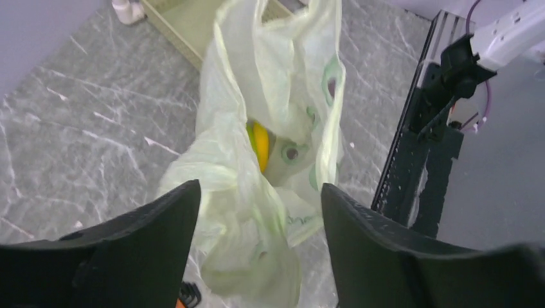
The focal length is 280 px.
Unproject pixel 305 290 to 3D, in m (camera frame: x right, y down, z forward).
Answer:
(0.054, 0.218, 0.445)

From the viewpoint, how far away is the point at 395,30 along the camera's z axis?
2.227 ft

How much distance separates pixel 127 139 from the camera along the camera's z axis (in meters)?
0.510

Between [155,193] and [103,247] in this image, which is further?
[155,193]

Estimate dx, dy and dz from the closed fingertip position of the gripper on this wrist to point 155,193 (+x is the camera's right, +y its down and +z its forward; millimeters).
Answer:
(-196, 48, 330)

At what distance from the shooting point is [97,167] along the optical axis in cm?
48.5

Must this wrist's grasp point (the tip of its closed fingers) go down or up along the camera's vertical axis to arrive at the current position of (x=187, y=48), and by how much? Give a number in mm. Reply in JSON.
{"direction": "up", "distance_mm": 219}

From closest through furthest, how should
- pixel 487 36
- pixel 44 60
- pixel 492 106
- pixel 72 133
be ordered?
pixel 487 36 < pixel 72 133 < pixel 44 60 < pixel 492 106

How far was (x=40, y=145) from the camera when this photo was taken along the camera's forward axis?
49.0 centimetres

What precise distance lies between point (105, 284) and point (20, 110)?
62.7 centimetres

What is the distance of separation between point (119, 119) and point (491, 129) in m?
0.766

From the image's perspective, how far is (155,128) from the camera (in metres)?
0.524

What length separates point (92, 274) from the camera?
0.061m

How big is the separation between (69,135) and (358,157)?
543mm

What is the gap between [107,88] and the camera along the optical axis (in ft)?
1.784

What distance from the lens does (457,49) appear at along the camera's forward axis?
0.488 m

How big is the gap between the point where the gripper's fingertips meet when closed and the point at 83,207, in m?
0.442

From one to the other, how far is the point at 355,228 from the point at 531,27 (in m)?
0.508

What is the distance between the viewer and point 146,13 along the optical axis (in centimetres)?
57.4

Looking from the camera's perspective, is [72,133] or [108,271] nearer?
[108,271]

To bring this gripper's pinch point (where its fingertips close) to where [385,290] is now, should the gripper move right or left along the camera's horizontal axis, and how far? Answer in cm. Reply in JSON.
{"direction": "right", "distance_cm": 3.4}

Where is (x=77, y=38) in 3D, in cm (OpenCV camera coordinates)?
(-41.1, -24.9, 58.0)

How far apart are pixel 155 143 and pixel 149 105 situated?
8.3 cm

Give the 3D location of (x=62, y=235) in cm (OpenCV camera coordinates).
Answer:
(-33.7, 12.8, 44.1)

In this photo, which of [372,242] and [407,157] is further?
[407,157]

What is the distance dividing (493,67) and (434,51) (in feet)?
0.763

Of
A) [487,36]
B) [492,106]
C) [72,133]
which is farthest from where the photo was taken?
[492,106]
